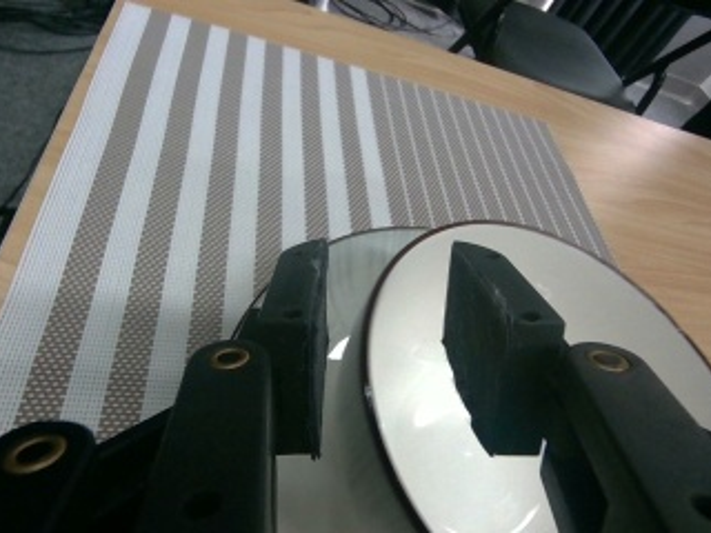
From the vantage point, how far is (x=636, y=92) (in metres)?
2.34

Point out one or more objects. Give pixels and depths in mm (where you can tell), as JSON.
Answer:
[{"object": "plate", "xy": [341, 443]}, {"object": "small bowl", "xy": [625, 327], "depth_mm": 159}]

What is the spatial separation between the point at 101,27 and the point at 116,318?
137.6 centimetres

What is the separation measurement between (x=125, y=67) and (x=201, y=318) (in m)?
0.15

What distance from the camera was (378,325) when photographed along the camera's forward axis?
0.10 metres

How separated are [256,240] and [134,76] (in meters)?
0.12

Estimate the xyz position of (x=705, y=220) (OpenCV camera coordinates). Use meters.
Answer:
(0.271, -0.035, 0.377)

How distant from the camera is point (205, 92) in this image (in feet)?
0.84

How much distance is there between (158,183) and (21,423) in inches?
4.28

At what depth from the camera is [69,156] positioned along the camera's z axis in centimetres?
20.0

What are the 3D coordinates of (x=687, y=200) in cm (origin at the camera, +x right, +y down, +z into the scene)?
(26.3, -5.2, 38.7)

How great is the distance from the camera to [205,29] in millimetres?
289

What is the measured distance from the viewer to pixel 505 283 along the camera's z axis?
3.42 inches

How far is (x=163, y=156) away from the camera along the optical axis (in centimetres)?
21.8

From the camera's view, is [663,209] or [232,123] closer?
[232,123]

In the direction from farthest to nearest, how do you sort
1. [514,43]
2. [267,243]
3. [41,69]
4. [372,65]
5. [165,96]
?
[41,69] → [514,43] → [372,65] → [165,96] → [267,243]

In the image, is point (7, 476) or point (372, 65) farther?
point (372, 65)

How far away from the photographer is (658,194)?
0.38 metres
